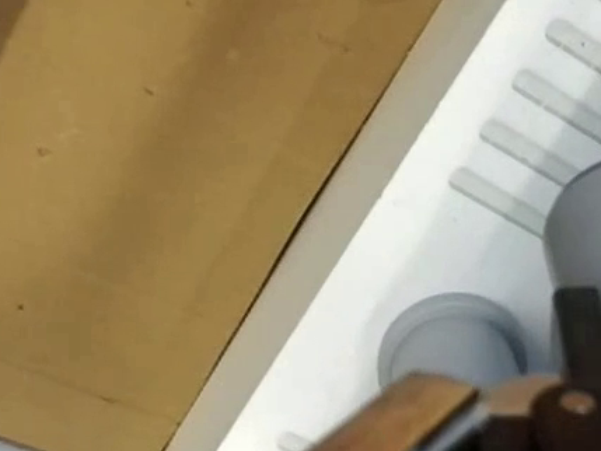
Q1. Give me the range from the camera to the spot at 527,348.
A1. Measured from the camera, the spot at 527,348 is 33.4 centimeters away.

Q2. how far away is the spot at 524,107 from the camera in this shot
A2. Measured from the camera, the spot at 524,107 is 30.6 centimeters away.

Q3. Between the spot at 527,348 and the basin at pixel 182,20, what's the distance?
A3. The 3D distance between the spot at 527,348 and the basin at pixel 182,20 comes to 17.3 centimeters.

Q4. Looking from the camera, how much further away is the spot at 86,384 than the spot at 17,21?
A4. Subtracting the depth of the spot at 17,21 from that of the spot at 86,384 gives 5.9 centimeters.

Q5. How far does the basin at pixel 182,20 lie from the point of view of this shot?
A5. Measured from the camera, the basin at pixel 182,20 is 39.2 centimeters away.

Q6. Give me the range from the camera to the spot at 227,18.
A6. Along the camera's viewing axis, the spot at 227,18 is 39.3 centimeters out.

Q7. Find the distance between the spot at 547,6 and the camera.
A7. Along the camera's viewing axis, the spot at 547,6 is 29.5 centimeters out.

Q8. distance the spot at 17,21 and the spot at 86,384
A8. Measured point to point, the spot at 17,21 and the spot at 86,384 are 15.0 centimeters apart.

